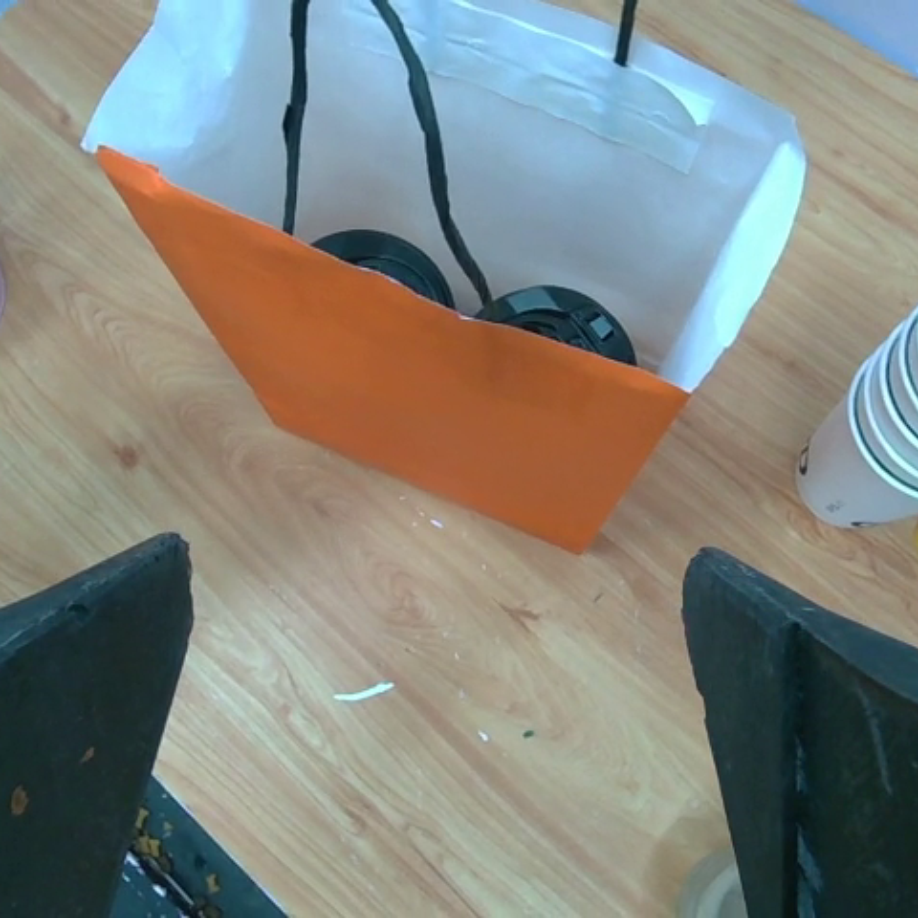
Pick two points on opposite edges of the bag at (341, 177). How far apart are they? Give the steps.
Physical span ≈ 22.3 cm
Edges: (115, 80), (727, 345)
Span in pixels = √((727 − 115)² + (345 − 80)²) = 667 px
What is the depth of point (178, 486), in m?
0.506
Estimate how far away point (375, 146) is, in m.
0.391
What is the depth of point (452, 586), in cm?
48.8
